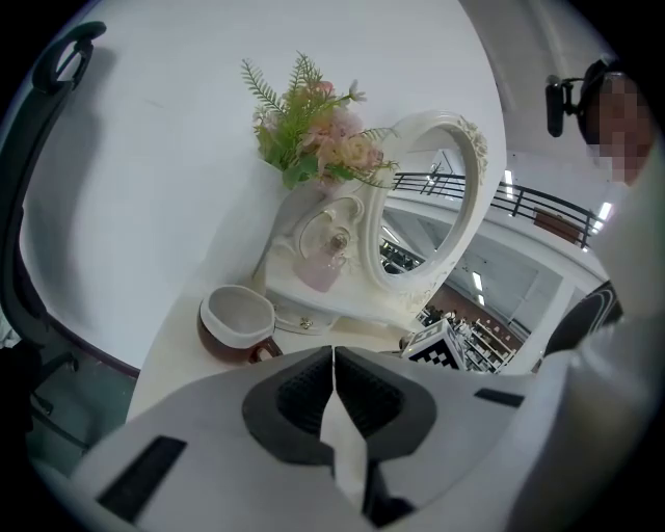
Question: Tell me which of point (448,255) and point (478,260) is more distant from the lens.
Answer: Point (478,260) lies farther out.

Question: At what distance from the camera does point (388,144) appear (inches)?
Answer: It's about 11.6 inches away.

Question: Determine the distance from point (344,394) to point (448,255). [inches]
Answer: Roughly 27.5 inches in a straight line.

